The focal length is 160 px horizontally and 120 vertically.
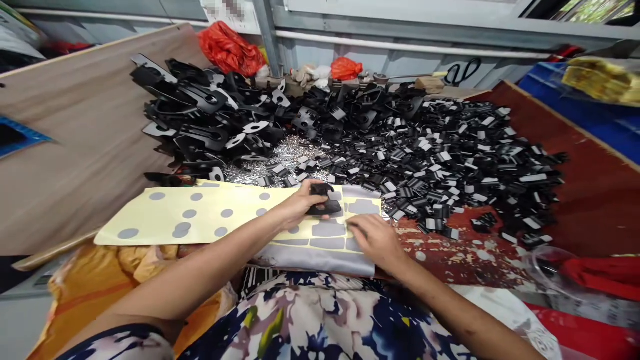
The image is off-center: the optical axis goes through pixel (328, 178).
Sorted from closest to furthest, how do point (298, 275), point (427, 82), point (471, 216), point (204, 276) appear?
1. point (204, 276)
2. point (298, 275)
3. point (471, 216)
4. point (427, 82)

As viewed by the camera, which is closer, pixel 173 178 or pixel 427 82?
pixel 173 178

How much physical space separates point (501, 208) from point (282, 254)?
0.601m

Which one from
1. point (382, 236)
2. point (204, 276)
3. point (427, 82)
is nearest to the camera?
point (204, 276)

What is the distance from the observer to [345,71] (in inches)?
23.22

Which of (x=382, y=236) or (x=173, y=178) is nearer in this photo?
(x=382, y=236)

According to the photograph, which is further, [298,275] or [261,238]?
[298,275]

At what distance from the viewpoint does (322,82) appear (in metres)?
0.615

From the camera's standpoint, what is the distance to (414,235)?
0.396 meters

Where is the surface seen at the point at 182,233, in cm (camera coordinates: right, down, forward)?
(-31.7, 15.9, 34.1)

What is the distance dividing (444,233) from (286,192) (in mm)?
423

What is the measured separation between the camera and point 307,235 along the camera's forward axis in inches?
14.11

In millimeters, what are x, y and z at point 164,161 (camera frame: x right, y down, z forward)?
(-451, -62, 431)

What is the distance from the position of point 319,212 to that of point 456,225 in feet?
1.229

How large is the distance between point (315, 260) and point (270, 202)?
205mm

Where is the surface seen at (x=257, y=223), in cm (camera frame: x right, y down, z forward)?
(-11.6, 9.7, 25.5)

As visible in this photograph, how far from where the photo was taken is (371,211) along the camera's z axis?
0.397 meters

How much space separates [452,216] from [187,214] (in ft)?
2.197

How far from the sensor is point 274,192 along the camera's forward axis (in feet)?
1.366

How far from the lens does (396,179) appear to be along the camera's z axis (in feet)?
1.383

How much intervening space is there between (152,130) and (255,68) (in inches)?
19.48

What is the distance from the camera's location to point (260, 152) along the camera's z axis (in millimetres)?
475

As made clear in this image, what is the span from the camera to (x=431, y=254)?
1.216 ft
